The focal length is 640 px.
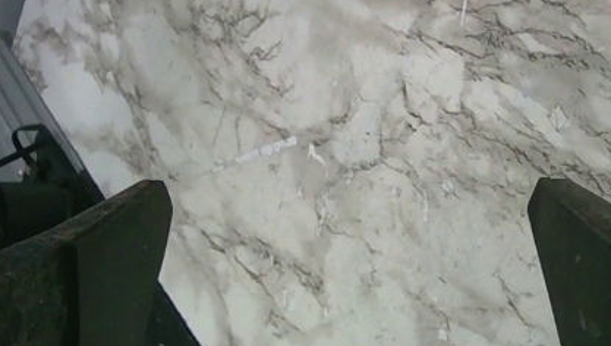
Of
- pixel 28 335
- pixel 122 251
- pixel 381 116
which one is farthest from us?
pixel 381 116

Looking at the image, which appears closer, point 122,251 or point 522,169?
point 122,251

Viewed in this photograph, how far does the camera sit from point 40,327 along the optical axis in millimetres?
97

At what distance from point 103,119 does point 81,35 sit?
97 millimetres

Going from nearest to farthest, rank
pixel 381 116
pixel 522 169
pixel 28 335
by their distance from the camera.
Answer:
1. pixel 28 335
2. pixel 522 169
3. pixel 381 116

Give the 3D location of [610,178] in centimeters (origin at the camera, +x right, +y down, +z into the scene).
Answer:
(12.9, 0.3, 25.7)

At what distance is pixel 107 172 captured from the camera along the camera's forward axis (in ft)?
1.90

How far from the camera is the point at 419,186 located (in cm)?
33.1

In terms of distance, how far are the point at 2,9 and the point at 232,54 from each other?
1.468 feet

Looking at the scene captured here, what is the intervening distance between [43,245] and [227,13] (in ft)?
1.21

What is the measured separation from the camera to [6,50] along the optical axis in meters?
0.76

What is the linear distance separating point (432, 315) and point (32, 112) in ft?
1.74

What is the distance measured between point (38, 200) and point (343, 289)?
0.34m

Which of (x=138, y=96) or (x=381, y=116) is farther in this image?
(x=138, y=96)

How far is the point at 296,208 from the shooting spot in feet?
1.31

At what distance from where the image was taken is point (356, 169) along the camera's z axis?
0.36 meters

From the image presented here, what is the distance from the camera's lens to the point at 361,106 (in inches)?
14.18

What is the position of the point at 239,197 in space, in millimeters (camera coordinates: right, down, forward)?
(-43, 15, 442)

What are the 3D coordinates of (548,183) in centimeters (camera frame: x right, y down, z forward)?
(5.5, 0.3, 13.8)

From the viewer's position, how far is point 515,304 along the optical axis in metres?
0.29

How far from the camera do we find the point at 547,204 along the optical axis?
13.6 centimetres

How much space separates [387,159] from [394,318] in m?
0.09
